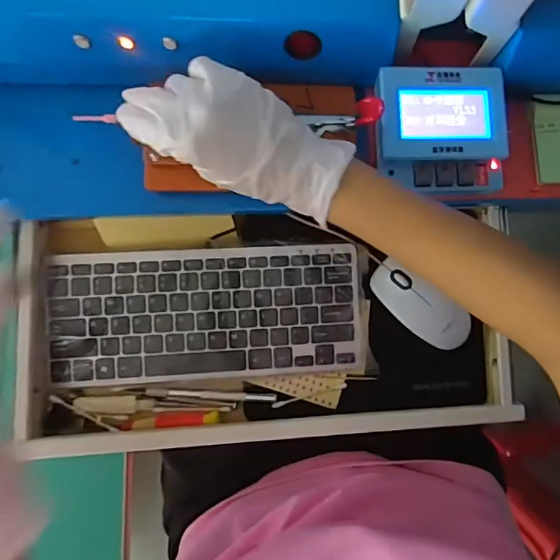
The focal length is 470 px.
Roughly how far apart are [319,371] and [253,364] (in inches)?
2.43

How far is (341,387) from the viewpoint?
45.6 cm

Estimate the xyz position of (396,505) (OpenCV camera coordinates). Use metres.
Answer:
(0.092, 0.173, 0.373)

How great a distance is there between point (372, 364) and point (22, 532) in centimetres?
28.4

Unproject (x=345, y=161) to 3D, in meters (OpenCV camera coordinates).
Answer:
(0.043, -0.078, 0.297)

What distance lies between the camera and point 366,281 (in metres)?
0.444

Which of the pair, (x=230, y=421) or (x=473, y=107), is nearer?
(x=473, y=107)

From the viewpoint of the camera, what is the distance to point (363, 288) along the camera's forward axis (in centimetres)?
44.5

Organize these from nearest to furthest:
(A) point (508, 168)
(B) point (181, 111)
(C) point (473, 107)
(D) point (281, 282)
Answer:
(B) point (181, 111), (C) point (473, 107), (A) point (508, 168), (D) point (281, 282)

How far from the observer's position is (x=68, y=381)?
18.45 inches

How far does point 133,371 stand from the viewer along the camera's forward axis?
0.467 m

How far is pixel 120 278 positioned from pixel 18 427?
135 millimetres

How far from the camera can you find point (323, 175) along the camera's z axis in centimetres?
29.8

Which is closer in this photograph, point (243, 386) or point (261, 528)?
point (261, 528)

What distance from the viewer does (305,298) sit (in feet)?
1.470

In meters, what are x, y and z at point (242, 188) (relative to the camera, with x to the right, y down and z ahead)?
(-0.023, -0.061, 0.314)

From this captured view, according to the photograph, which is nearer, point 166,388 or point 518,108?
point 518,108

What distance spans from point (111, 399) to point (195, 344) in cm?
8.6

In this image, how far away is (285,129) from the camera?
30.0 cm

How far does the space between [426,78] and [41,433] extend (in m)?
0.447

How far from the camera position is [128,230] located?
1.483 feet

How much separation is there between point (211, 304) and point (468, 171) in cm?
25.9

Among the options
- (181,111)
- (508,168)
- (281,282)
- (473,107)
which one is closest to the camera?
(181,111)
